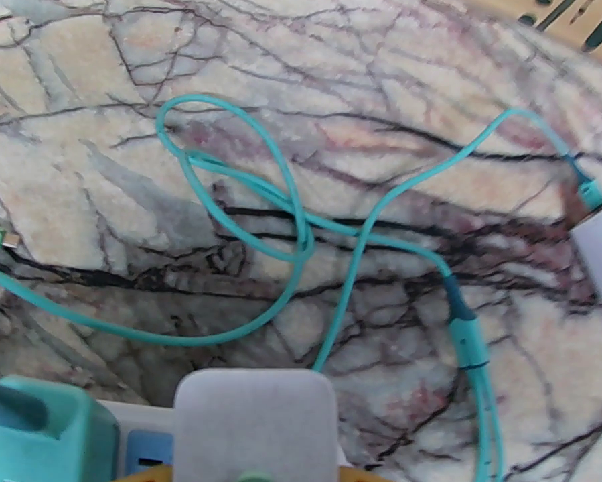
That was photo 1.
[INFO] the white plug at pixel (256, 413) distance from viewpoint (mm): 78
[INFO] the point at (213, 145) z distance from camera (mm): 201
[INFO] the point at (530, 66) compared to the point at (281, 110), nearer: point at (281, 110)
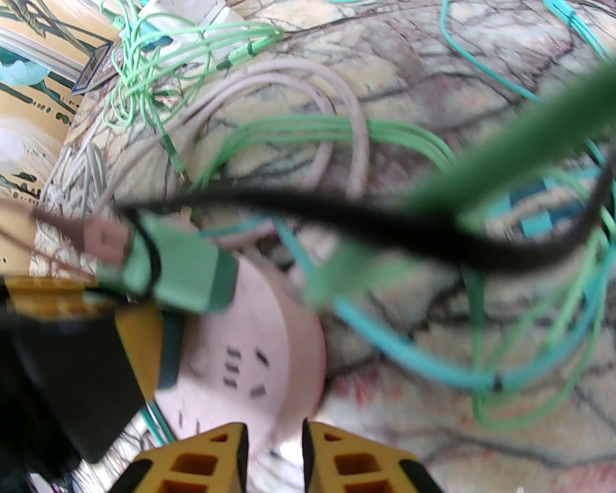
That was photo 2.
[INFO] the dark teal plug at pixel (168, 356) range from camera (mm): 133
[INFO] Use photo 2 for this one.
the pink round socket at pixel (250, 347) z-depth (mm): 121
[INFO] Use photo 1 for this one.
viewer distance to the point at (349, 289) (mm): 190
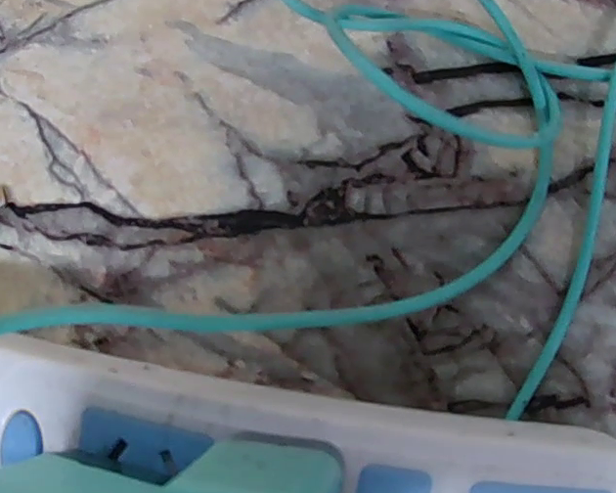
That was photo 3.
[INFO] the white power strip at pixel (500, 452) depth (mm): 128
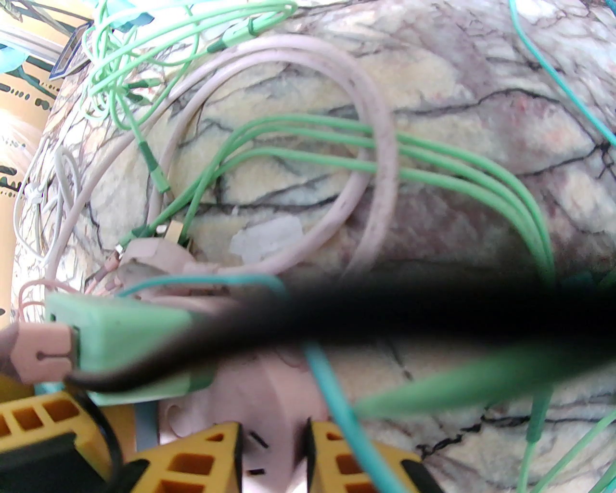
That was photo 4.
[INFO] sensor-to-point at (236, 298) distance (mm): 123
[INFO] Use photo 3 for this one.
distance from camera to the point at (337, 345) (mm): 170
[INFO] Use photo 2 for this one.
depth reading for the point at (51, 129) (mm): 576
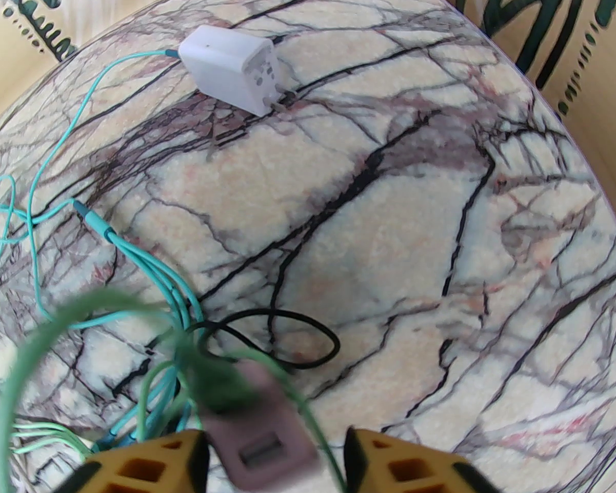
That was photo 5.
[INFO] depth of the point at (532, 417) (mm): 137
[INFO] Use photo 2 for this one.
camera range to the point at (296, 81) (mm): 184
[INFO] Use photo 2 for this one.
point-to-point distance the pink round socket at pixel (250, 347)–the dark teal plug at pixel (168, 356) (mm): 41
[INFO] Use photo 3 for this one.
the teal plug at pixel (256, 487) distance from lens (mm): 97
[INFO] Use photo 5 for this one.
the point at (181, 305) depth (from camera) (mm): 171
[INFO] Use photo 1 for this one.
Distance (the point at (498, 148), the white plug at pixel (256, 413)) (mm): 225
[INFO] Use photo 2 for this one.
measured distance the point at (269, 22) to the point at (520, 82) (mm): 203
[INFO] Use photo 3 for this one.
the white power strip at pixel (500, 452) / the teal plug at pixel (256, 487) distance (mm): 58
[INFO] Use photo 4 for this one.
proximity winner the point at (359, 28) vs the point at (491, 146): point at (491, 146)
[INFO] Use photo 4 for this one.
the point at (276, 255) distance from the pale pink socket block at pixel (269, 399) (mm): 59
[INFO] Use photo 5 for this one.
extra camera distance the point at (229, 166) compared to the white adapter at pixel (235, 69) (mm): 35
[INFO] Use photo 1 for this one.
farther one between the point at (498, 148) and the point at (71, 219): point at (498, 148)
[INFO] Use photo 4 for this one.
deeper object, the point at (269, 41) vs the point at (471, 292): point at (269, 41)
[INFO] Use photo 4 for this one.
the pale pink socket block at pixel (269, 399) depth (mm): 92
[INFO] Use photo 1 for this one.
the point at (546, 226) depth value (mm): 233
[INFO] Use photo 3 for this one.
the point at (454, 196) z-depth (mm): 170
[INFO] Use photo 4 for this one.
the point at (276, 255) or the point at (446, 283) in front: point at (446, 283)
